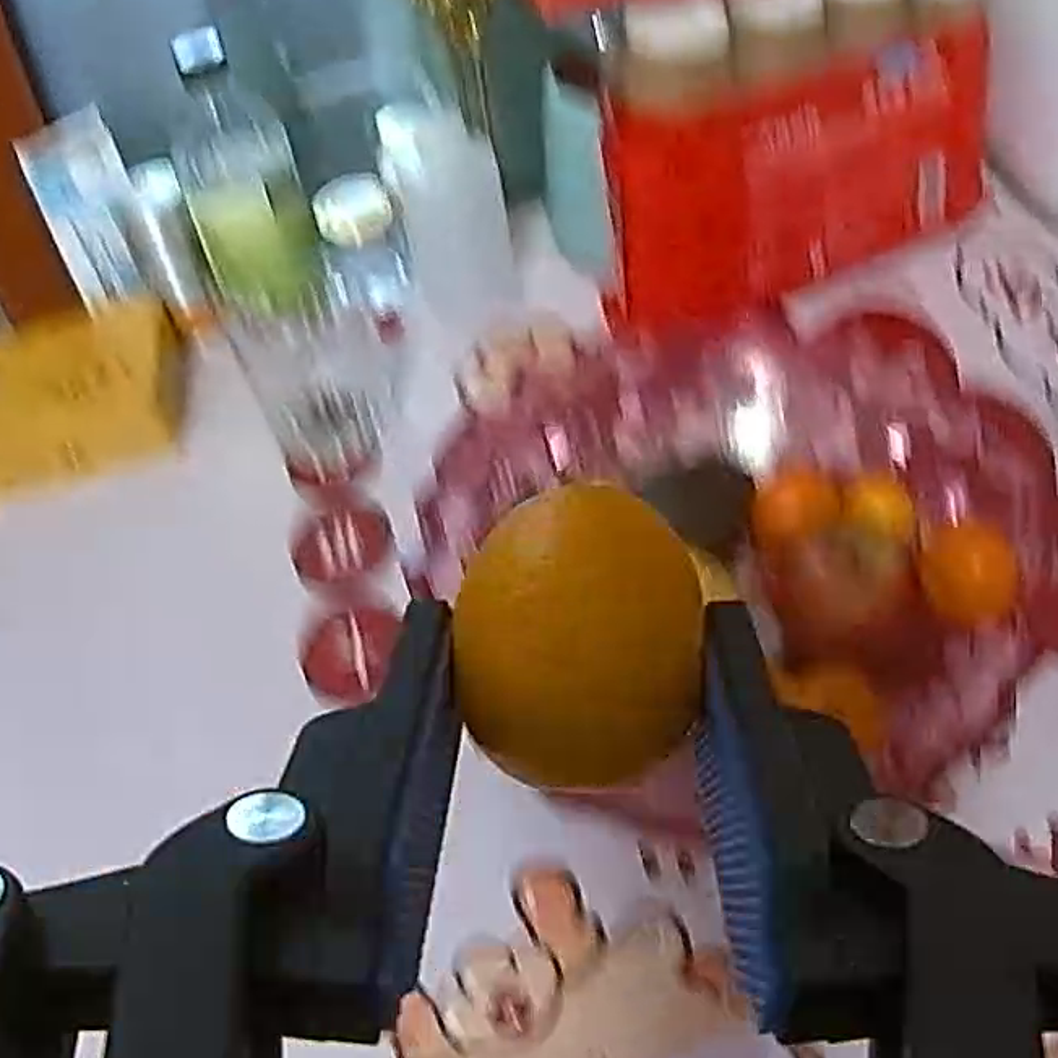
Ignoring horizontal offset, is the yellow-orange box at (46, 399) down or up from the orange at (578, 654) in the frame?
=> up
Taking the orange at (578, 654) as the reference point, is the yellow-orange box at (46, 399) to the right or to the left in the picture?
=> left
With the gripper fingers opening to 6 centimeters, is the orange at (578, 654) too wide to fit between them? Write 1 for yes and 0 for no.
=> 0
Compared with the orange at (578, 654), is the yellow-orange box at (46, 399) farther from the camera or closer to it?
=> farther
